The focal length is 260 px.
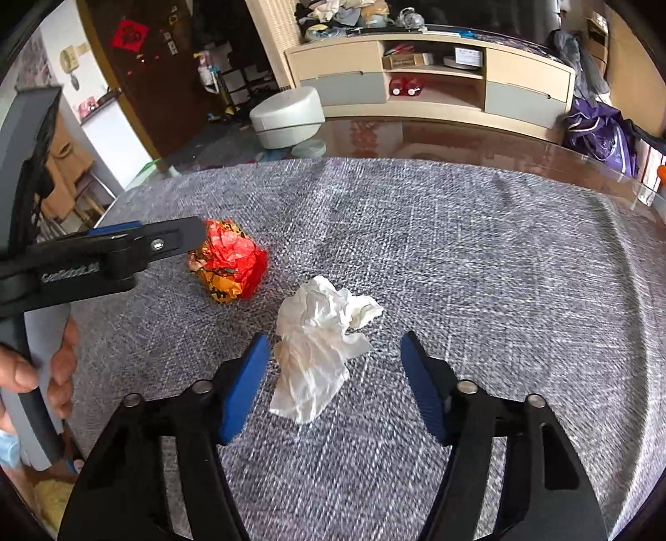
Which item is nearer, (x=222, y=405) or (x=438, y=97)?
(x=222, y=405)

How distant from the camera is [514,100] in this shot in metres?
0.785

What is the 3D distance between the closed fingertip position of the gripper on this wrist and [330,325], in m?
0.024

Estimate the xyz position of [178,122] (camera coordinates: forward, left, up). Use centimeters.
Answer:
(157.5, 128.1, 126.8)

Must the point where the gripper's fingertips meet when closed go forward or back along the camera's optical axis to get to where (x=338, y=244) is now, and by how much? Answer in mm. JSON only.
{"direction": "forward", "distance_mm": 58}

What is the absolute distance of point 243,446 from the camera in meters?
0.119

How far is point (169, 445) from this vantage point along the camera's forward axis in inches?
4.79

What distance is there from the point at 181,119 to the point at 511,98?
232.8cm

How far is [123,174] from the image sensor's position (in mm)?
1137

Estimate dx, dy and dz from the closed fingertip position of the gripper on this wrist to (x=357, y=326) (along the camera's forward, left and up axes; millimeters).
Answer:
(16, -14, 7)

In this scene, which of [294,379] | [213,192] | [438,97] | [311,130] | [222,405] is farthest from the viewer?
[438,97]

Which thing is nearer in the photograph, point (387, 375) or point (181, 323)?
point (387, 375)

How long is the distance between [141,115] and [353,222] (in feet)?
6.489

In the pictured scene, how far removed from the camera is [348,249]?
18.2 centimetres

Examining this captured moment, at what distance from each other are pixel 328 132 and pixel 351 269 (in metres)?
0.252

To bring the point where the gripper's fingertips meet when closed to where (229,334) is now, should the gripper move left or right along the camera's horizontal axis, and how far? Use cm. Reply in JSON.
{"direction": "left", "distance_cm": 7.2}

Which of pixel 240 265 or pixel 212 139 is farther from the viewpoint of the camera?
pixel 212 139

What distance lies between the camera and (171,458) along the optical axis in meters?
0.116

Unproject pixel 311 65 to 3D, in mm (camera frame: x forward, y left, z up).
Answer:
(1011, 106, 1088)

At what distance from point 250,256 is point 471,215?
0.569ft

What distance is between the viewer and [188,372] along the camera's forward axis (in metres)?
0.153

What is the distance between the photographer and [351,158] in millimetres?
253

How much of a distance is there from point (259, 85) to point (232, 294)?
1.993m

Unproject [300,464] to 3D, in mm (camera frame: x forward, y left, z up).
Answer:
(109, 17, -102)

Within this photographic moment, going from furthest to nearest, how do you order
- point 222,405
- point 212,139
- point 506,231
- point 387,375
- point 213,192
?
point 212,139
point 213,192
point 506,231
point 387,375
point 222,405

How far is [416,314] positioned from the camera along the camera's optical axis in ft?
0.479

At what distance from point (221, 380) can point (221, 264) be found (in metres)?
0.101
